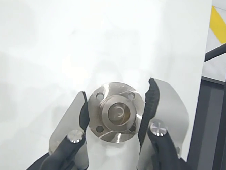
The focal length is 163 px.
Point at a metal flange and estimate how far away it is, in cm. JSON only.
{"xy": [117, 125], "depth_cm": 13.1}
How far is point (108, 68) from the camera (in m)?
0.163
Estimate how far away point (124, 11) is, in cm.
16.5
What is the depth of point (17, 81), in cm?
15.2
